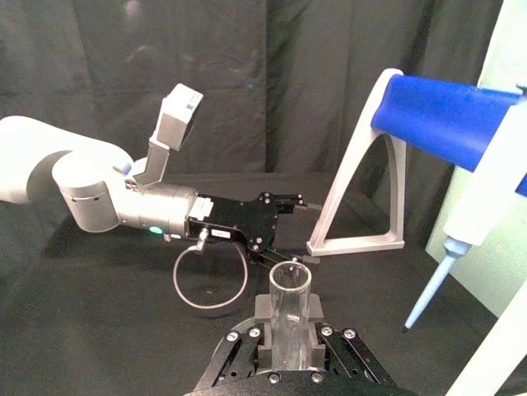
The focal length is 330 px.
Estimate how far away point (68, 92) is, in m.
0.695
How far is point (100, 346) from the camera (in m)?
0.341
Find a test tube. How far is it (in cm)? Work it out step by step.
Location: (290, 276)
Edge pixels: (271, 315), (308, 315)
Size in the image = 308 - 271 = 37 px
Actual size: about 1.5 cm
Distance = focal length * actual size / size in the image = 330 * 1.5 / 37 = 13.4 cm
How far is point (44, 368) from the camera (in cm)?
31.5
